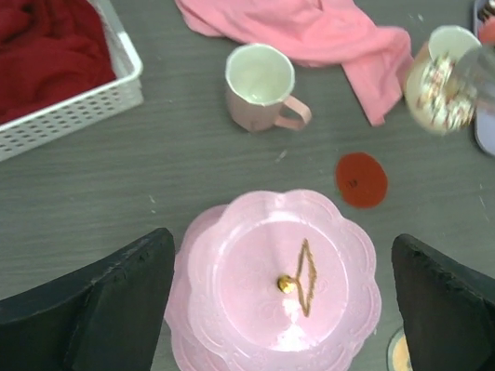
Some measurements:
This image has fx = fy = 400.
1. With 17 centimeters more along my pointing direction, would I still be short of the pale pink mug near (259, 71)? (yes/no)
yes
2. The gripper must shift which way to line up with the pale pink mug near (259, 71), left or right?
The answer is left.
